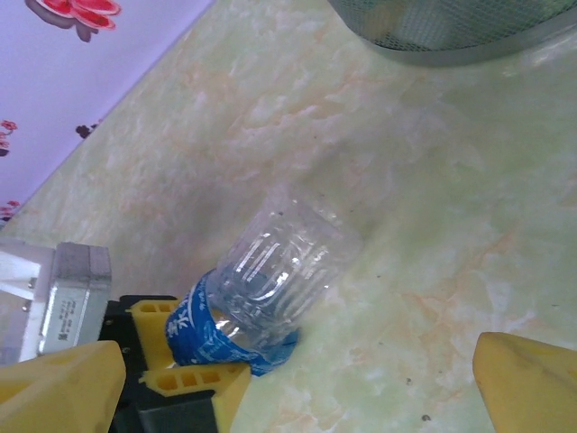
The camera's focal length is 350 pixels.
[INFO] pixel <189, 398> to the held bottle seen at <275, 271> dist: 8 centimeters.
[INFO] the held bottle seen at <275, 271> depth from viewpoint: 20 centimeters.
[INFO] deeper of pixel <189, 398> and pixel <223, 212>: Pixel <223, 212>.
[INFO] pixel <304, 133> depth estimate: 27 centimeters.
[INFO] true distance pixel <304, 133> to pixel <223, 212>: 10 centimeters.
